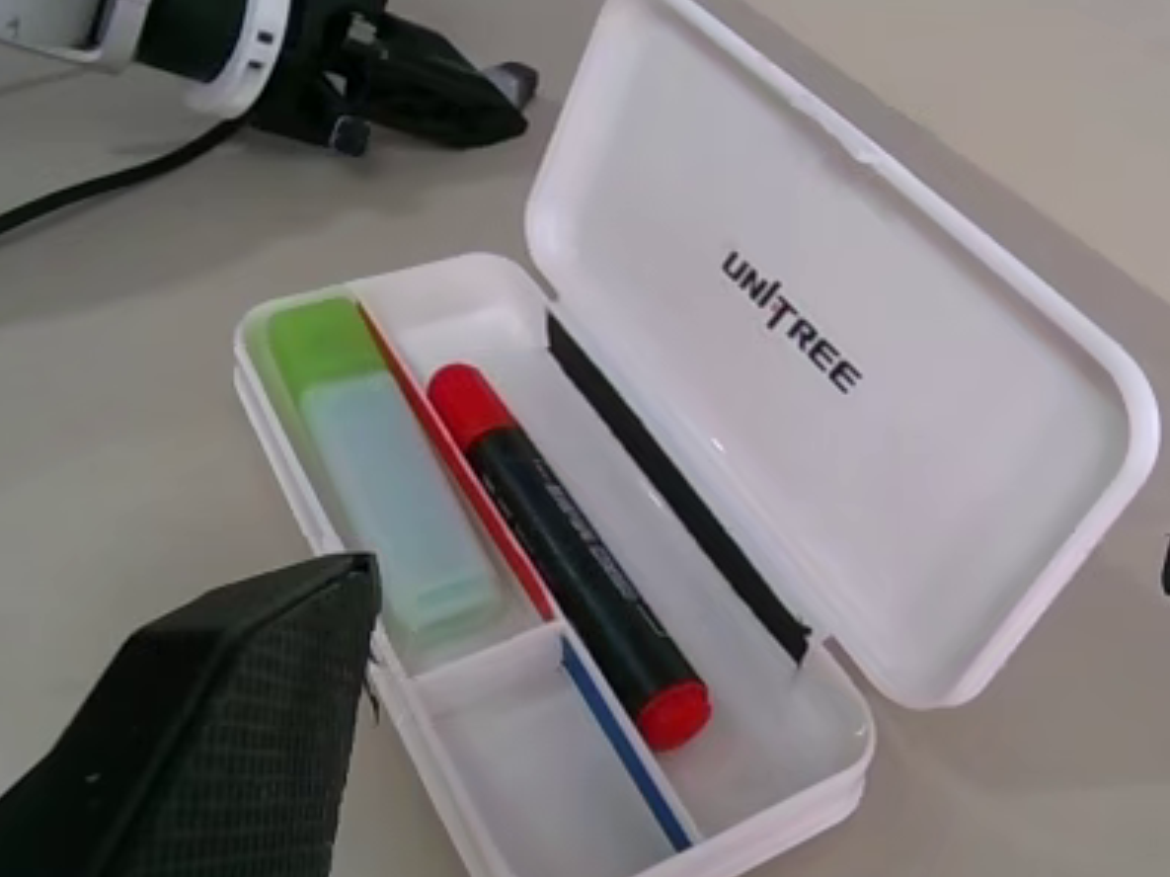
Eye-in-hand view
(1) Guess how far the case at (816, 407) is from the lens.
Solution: About 27.0 centimetres.
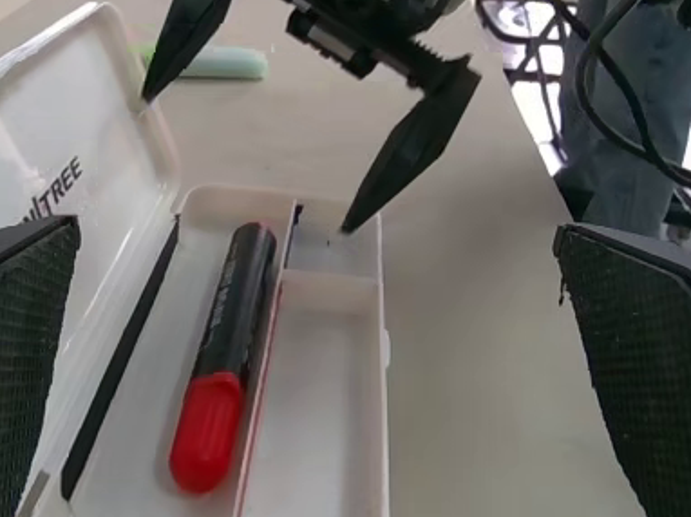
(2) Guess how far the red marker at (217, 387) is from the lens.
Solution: About 21.4 centimetres.
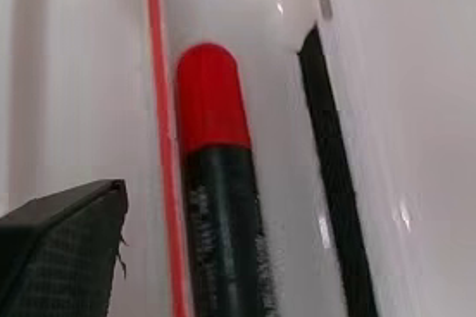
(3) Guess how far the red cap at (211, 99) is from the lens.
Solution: About 17.4 centimetres.
